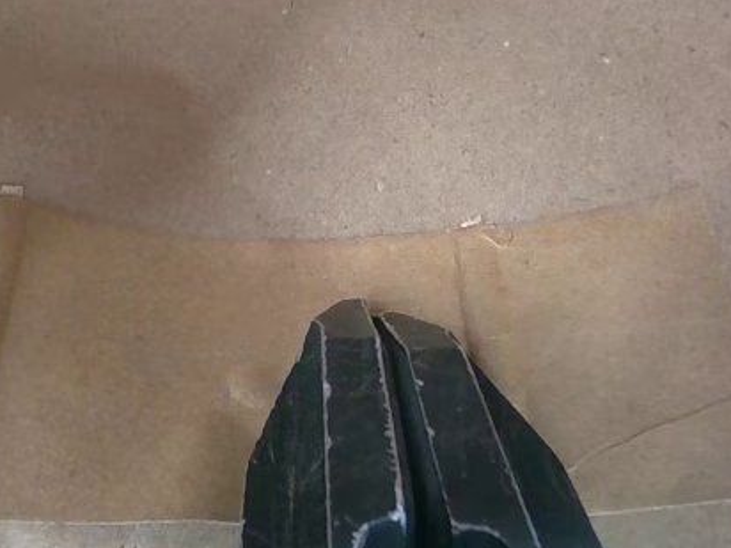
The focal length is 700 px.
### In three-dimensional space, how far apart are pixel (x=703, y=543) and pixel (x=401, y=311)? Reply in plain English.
Straight line: 4.9 cm.

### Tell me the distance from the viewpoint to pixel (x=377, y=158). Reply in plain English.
Somewhere near 11.8 cm.

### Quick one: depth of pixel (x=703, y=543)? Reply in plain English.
9.2 cm, roughly.

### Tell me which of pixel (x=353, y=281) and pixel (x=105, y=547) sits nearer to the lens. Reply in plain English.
Pixel (x=105, y=547), by the look of it.

